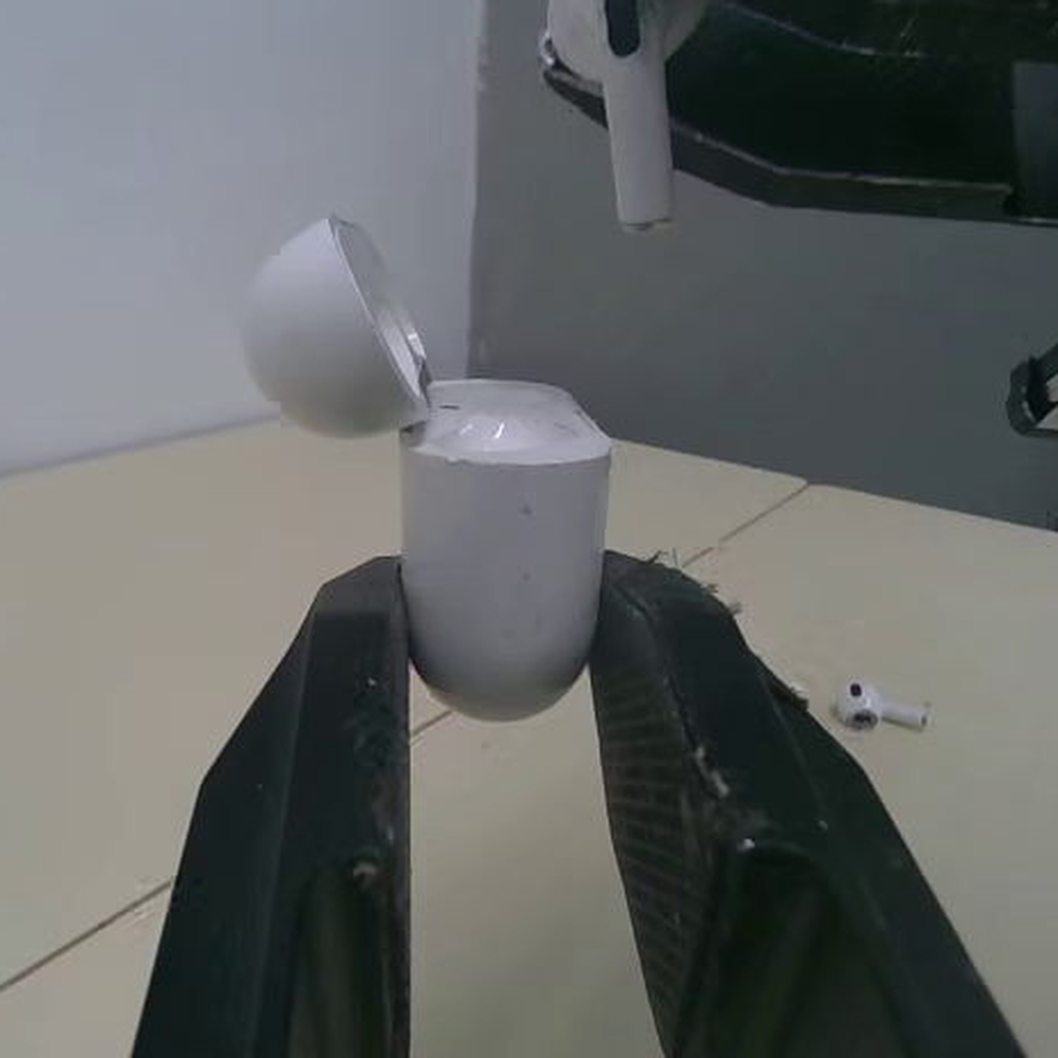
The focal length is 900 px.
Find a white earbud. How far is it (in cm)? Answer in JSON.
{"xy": [865, 705], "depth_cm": 32.2}
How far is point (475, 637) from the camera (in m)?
0.084
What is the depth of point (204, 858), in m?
0.061
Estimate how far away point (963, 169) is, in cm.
9.8
